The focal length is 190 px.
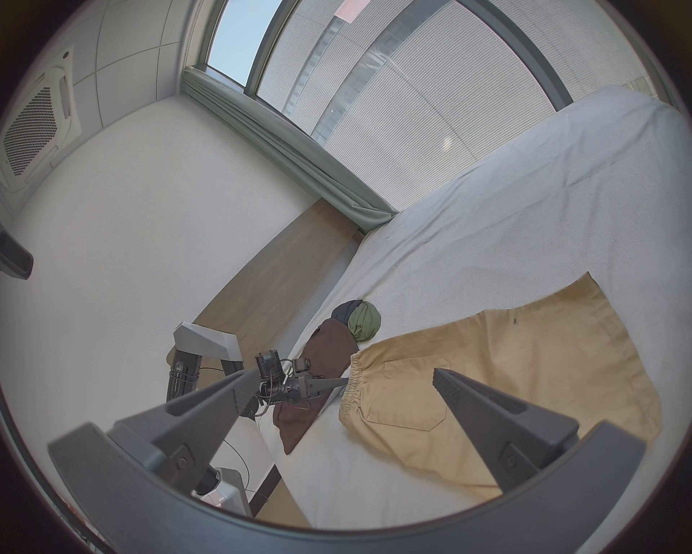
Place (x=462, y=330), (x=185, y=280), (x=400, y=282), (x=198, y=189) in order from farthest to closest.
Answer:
(x=198, y=189) → (x=185, y=280) → (x=400, y=282) → (x=462, y=330)

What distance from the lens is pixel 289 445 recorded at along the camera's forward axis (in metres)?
0.393

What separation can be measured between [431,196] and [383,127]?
1.823 feet

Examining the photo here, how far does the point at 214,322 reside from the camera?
0.803 meters

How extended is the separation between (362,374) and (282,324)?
0.713 meters

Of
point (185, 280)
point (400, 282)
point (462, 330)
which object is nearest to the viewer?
point (462, 330)

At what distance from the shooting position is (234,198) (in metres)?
1.090

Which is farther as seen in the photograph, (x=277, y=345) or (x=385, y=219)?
(x=385, y=219)

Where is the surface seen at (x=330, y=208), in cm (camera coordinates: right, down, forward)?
(-11.5, -54.9, 142.4)

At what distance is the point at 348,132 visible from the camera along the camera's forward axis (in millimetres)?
1089

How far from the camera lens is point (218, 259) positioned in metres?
0.933

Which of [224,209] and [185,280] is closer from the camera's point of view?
[185,280]

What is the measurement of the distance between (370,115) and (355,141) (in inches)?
8.01

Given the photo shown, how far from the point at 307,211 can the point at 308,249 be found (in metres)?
0.312

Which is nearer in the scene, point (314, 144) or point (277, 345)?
point (277, 345)

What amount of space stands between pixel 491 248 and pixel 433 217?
1.390 feet

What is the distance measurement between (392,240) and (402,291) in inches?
17.47

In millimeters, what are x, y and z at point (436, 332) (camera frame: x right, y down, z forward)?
(155, 92, 292)

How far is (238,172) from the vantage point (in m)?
1.154

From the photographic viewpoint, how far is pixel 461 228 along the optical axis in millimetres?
515

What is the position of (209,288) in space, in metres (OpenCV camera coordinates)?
(-0.720, 0.058, 0.861)

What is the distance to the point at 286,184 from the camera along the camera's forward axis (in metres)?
1.338

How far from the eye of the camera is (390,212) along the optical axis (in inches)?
50.65
